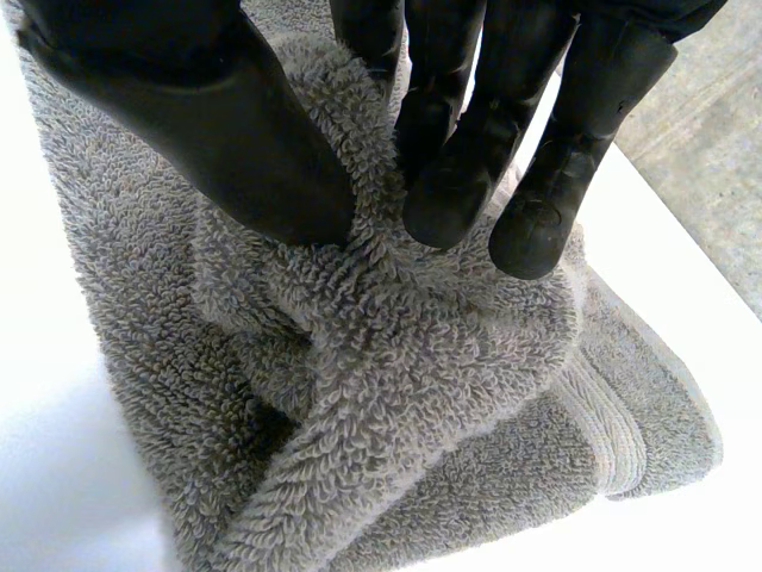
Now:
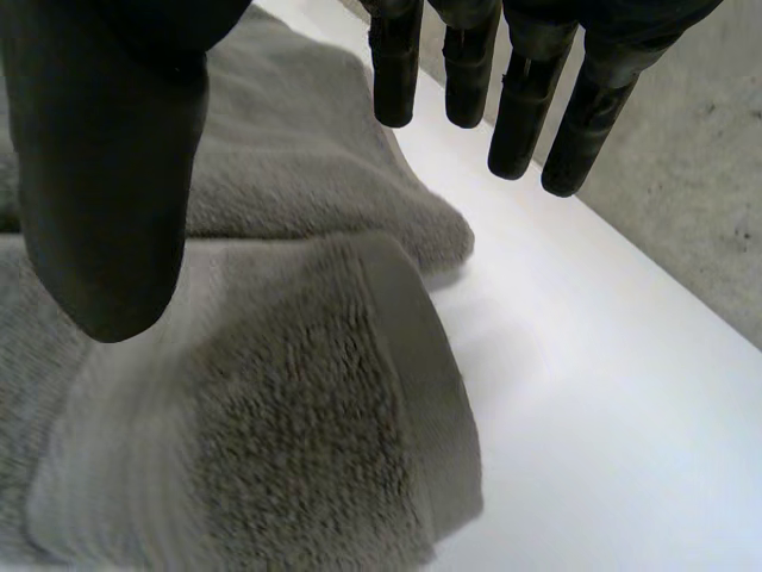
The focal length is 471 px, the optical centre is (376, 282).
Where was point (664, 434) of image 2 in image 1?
[705, 394]
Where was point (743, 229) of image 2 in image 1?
out of view
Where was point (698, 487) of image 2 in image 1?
[724, 438]
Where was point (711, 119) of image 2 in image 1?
out of view
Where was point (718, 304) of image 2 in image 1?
[757, 305]
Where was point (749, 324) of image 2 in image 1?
out of view
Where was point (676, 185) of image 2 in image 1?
[748, 194]
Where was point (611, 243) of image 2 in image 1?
[678, 234]
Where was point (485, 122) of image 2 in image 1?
hidden
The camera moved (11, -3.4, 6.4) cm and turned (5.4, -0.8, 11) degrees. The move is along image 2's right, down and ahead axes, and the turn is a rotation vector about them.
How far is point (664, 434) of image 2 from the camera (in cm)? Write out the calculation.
Match in image 1: (705, 394)
Lens distortion: small
Without the rotation = (705, 394) rotated by (-5.4, 0.8, -11) degrees = (742, 375)
Shift in x = 742 - 664 = 78 px
Pixels from centre = 742 - 376 = 366 px
Depth = (focal length × move right - pixels from centre × move ahead) / shift = (471 × 11 - 366 × 6.4) / 78 = (5181 - 2342.4) / 78 = 2838.6 / 78 = 36.4 cm
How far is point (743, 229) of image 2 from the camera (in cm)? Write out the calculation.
Match in image 1: out of view, so can't triangulate
Estimated depth ≈ 47.3 cm
